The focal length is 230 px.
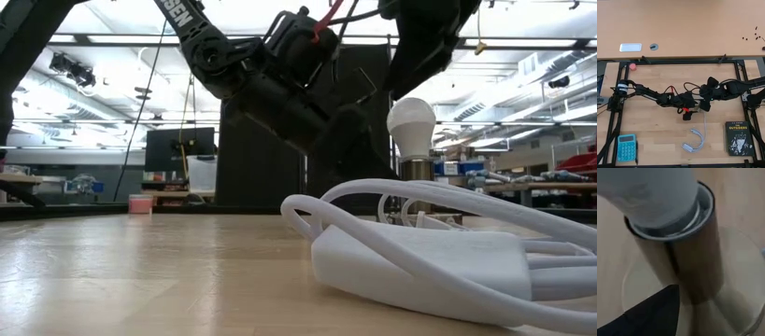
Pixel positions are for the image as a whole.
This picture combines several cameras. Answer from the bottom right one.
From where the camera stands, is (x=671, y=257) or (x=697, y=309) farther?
(x=697, y=309)

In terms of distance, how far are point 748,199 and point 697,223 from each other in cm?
13.7

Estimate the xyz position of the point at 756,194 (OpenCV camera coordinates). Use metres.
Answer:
(0.073, -0.056, 0.216)

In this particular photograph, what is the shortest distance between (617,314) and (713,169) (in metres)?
0.180

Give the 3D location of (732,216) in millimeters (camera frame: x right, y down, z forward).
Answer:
(47, -32, 204)

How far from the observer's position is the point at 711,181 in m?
0.242

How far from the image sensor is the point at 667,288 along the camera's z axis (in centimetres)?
10.1

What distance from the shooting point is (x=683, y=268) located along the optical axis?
0.111 meters

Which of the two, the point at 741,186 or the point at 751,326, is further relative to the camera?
the point at 741,186

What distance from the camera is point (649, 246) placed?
10.0 cm

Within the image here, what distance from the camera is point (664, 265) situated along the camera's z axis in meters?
0.110

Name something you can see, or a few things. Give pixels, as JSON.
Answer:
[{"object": "brass socket", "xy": [696, 296]}]

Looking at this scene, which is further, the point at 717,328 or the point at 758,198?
the point at 758,198

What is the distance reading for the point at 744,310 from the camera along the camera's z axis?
139 mm

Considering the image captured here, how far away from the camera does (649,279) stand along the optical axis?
173mm

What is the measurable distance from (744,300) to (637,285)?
0.255 ft

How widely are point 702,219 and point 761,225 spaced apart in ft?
0.365

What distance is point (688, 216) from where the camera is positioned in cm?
9.2
